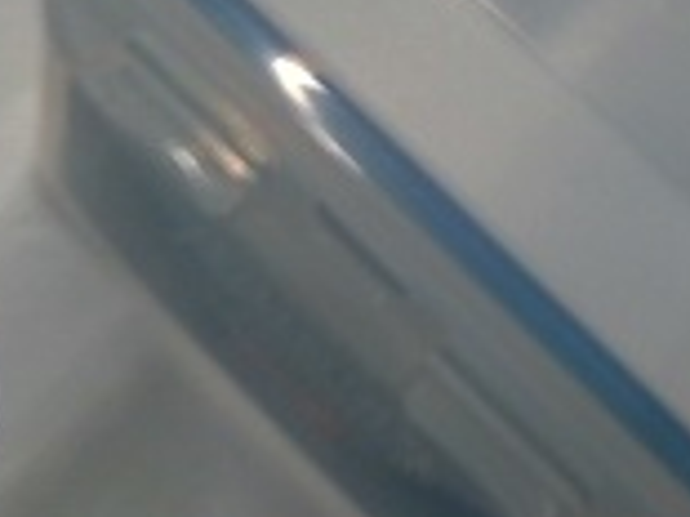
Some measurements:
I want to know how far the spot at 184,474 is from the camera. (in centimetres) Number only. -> 14.0
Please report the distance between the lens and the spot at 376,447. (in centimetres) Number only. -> 14.5
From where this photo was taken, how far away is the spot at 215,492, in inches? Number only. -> 5.5
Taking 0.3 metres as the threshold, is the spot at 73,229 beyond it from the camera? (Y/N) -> N.
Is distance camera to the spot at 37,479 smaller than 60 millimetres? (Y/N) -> N.
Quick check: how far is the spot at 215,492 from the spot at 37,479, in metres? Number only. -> 0.025
